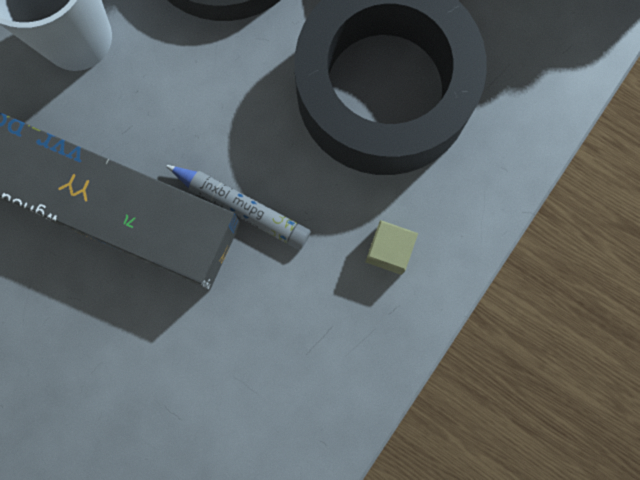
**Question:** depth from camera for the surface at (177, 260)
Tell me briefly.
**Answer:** 48.4 cm, roughly.

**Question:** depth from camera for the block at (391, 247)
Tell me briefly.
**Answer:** 49.8 cm, roughly.

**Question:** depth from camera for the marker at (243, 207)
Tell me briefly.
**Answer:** 51.3 cm, roughly.

